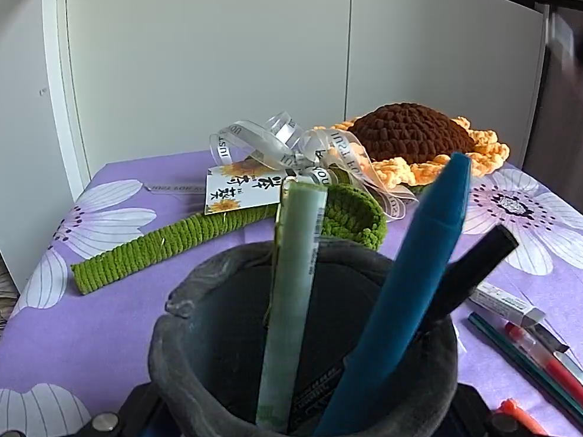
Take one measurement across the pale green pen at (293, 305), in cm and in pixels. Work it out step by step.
Real span ≈ 1.0 cm
Edge pixels: (270, 302), (308, 308)
Apparent span = √((308 - 270)² + (308 - 302)²) = 38 px
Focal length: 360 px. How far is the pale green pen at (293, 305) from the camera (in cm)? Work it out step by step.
Depth = focal length × real span / apparent span = 360 × 1.0 / 38 = 9.5 cm
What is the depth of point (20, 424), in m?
0.13
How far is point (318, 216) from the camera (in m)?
0.09
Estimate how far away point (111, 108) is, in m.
0.56
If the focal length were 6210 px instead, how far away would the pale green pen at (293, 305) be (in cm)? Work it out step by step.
Depth = focal length × real span / apparent span = 6210 × 1.0 / 38 = 163.4 cm
